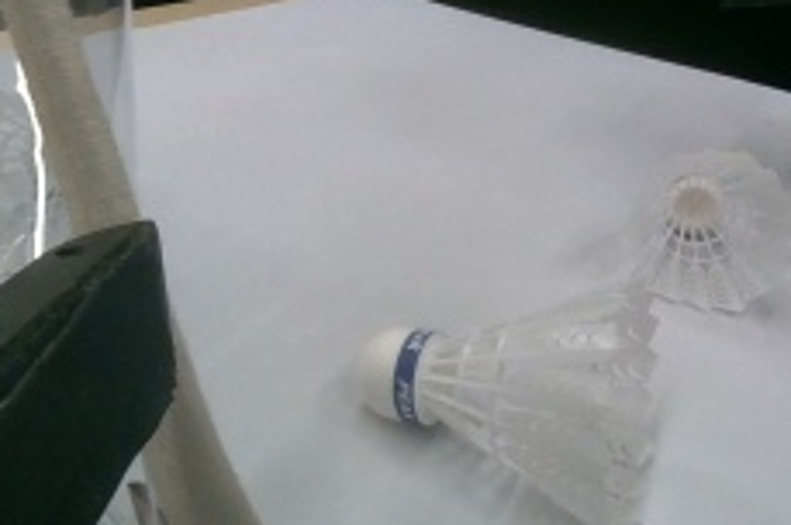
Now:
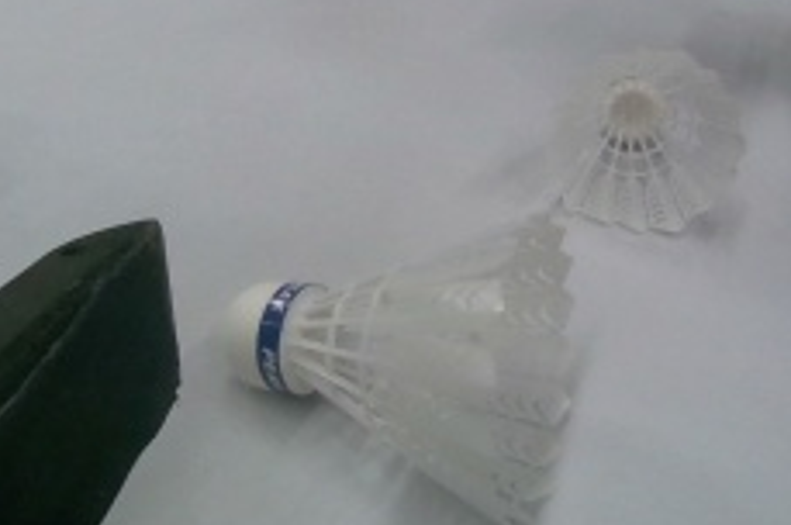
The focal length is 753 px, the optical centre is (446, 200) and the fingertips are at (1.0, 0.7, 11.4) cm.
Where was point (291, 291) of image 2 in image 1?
[423, 336]
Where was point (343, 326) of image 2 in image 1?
[471, 365]
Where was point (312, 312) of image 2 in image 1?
[442, 353]
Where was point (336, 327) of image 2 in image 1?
[464, 366]
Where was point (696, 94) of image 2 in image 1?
[755, 191]
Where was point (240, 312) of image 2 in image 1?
[377, 352]
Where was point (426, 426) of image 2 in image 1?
[543, 448]
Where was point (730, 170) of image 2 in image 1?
[786, 259]
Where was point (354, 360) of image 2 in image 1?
[479, 395]
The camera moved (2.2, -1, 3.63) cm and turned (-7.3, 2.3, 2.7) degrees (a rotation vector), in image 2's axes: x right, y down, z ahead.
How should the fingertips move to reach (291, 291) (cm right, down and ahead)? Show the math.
In image 1: (423, 336)
Lens distortion: small
Without the rotation = (423, 336) rotated by (7.3, -2.3, -2.7) degrees = (397, 240)
Parallax in x = 397 - 291 = 106 px
Pixels from centre = 397 - 446 = -49 px
Depth = (focal length * move right - pixels from centre * move ahead) / parallax = (753 * 2.2 - (-49) * 3.63) / 106 = (1656.6 - (-177.87)) / 106 = 1834.47 / 106 = 17.3 cm
Right of the camera = (x - centre x) * depth / focal length = (291 - 446) * 17.3 / 753 = -3.6 cm
Down from the camera = (y - centre y) * depth / focal length = (291 - 200) * 17.3 / 753 = 2.1 cm
From the fingertips = (right, down, depth) - fingertips = (-3.6, 2.1, 17.3) - (1.0, 0.7, 11.4) = (-4.6, 1.4, 5.9) cm
Would closing now pinch that exact spot? no
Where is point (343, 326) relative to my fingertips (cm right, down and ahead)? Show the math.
In image 1: (471, 365)
Lens distortion: small
Without the rotation = (471, 365) rotated by (7.3, -2.3, -2.7) degrees = (446, 266)
Parallax in x = 446 - 343 = 103 px
Pixels from centre = 446 - 446 = 0 px
Depth = (focal length * move right - pixels from centre * move ahead) / parallax = (753 * 2.2 - 0 * 3.63) / 103 = (1656.6 - 0) / 103 = 1656.6 / 103 = 16.1 cm
Right of the camera = (x - centre x) * depth / focal length = (343 - 446) * 16.1 / 753 = -2.2 cm
Down from the camera = (y - centre y) * depth / focal length = (326 - 200) * 16.1 / 753 = 2.7 cm
From the fingertips = (right, down, depth) - fingertips = (-2.2, 2.7, 16.1) - (1.0, 0.7, 11.4) = (-3.2, 2.0, 4.7) cm
Would closing now pinch that exact spot? no
